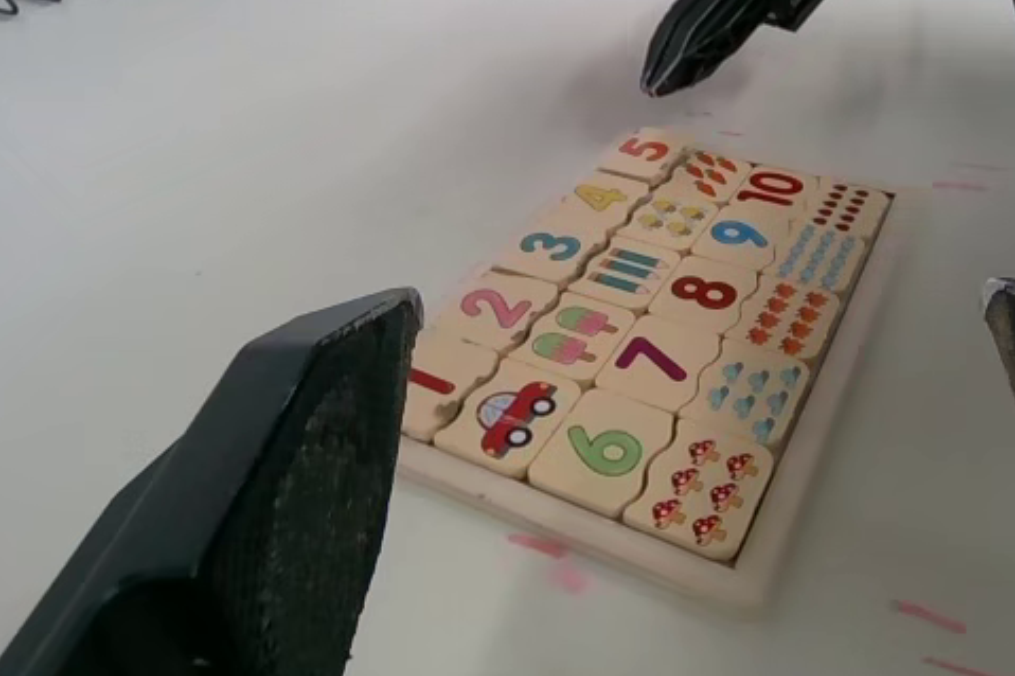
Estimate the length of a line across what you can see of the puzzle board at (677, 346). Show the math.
Physical size ≈ 12.2 cm
Edges: (483, 271), (837, 408)
Size in pixels = sqrt((837 - 483)^2 + (408 - 271)^2) = 380 px
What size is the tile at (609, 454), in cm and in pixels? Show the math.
Physical size ≈ 2.6 cm
Edges: (562, 427), (645, 475)
Size in pixels = sqrt((645 - 562)^2 + (475 - 427)^2) = 96 px
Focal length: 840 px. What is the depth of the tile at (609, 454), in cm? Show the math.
Distance = focal length * physical size / size in pixels = 840 * 2.6 / 96 = 22.8 cm
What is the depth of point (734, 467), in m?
0.211
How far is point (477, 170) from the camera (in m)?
0.348
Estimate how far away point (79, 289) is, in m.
0.276
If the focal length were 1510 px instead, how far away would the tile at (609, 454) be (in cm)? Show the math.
Distance = focal length * physical size / size in pixels = 1510 * 2.6 / 96 = 40.9 cm
